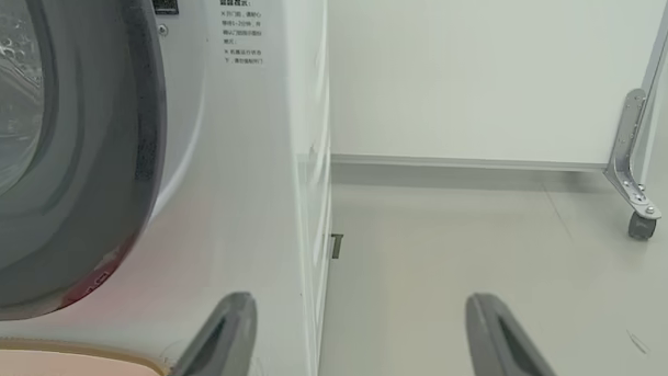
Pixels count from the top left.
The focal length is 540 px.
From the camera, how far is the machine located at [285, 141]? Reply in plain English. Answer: The scene depth at the machine located at [285, 141] is 0.422 metres.
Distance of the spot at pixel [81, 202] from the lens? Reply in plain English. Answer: The spot at pixel [81, 202] appears at a camera distance of 0.384 metres.
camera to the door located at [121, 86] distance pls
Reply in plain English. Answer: The estimated depth of the door located at [121, 86] from the camera is 0.333 metres.
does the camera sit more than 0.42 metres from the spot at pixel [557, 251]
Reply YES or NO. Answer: YES
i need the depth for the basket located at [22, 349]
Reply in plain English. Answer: The distance between the lens and the basket located at [22, 349] is 0.516 metres.
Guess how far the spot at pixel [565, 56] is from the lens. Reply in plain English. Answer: The distance between the lens and the spot at pixel [565, 56] is 0.957 metres.
